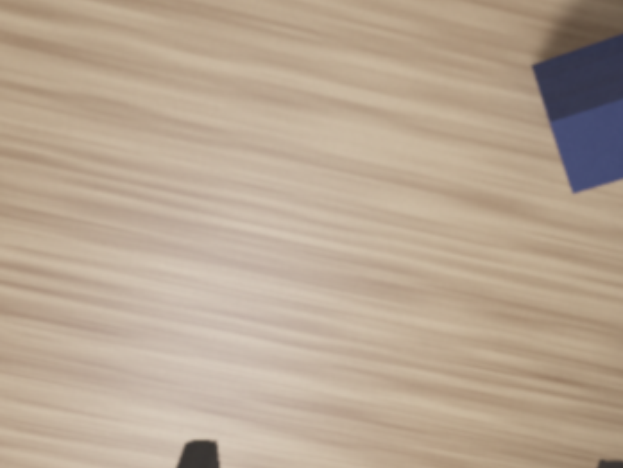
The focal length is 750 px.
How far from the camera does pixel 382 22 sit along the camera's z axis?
0.777ft

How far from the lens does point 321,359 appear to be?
33.2 cm

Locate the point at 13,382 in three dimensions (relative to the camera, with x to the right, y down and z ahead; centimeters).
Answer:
(-13.9, 6.9, 36.0)

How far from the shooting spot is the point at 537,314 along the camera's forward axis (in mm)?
305

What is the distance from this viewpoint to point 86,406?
0.366m

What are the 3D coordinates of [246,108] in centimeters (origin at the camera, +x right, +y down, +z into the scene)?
(-2.3, -4.4, 26.0)

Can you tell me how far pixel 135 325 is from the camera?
0.330 meters

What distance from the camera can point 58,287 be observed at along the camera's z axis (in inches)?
12.63

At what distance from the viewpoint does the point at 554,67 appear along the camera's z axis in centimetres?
23.3

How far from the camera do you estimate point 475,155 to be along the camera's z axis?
0.263 m

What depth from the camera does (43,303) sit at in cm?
32.7
